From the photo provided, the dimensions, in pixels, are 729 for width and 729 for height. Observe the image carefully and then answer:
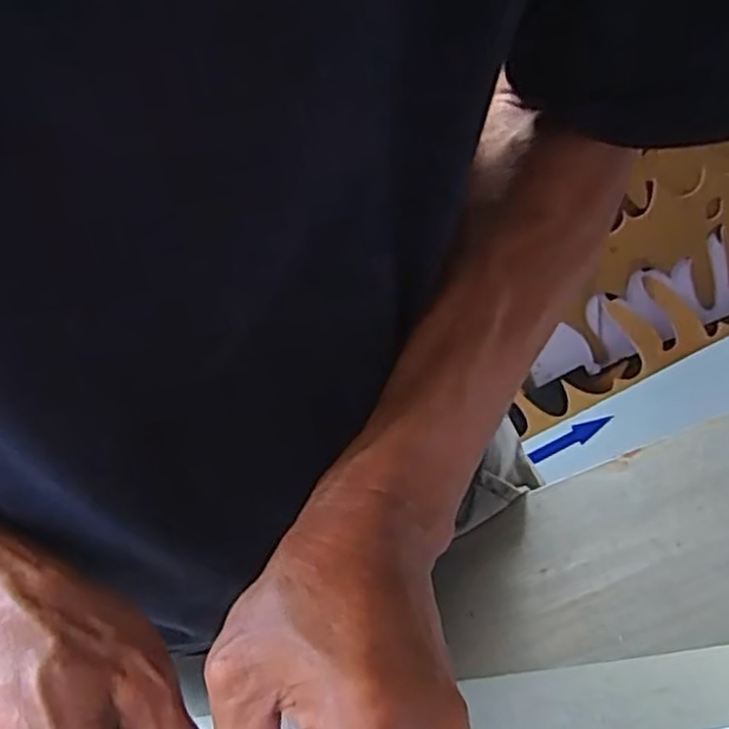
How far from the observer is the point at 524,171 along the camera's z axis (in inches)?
12.74

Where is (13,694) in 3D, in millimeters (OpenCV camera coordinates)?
(-113, 107, 237)

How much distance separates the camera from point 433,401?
10.88 inches

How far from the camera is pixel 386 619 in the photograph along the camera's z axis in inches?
8.88

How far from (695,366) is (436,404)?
122.9cm

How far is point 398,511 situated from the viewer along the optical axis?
26.1 cm

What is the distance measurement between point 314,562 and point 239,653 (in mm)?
37

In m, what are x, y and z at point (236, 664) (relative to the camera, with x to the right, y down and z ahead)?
(-0.040, 0.096, 0.230)

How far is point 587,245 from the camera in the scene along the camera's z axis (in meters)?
0.322

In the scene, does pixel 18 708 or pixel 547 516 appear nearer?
pixel 18 708

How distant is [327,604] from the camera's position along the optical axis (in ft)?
0.743

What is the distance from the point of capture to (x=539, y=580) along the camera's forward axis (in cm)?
45.5

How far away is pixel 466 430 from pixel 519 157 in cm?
11.9

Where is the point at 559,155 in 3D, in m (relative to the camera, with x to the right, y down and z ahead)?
(0.080, -0.082, 0.317)

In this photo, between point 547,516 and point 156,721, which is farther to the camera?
point 547,516

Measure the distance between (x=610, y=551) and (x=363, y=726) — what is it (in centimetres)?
30.5

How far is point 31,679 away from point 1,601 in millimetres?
29

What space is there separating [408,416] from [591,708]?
245mm

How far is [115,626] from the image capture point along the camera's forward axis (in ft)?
0.842

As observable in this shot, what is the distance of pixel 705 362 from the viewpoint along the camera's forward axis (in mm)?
1390
